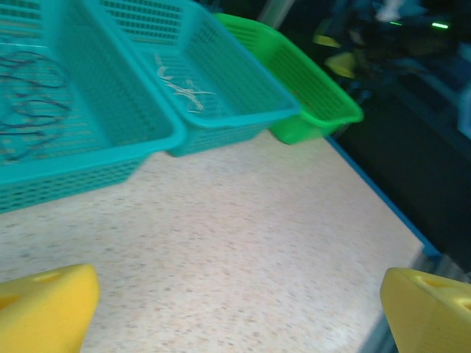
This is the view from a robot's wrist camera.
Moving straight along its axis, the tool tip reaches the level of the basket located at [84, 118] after 315 mm.
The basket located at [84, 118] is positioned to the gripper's left.
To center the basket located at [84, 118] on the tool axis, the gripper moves 216 mm left and 34 mm down.
